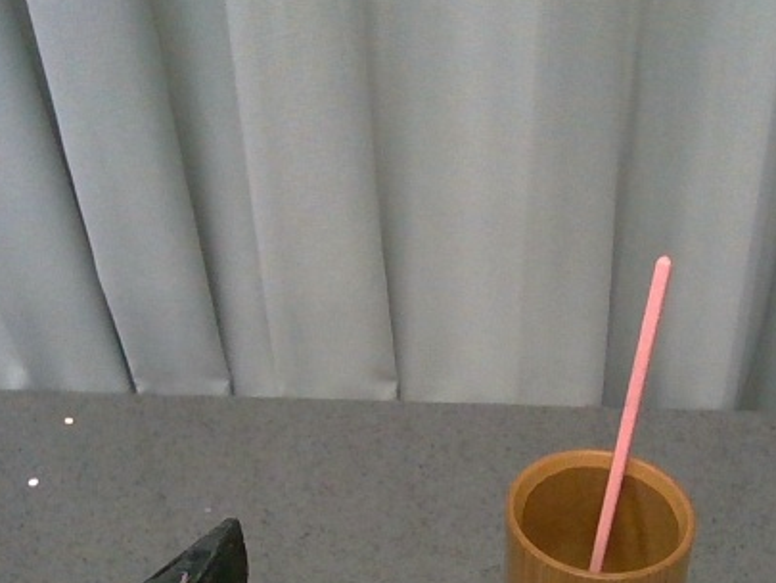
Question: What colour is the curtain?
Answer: The curtain is grey.

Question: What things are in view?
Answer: A cup, a thin stick, a curtain and a tabletop

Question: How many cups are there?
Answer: Just one

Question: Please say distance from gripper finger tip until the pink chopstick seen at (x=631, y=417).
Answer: Roughly 10.1 inches.

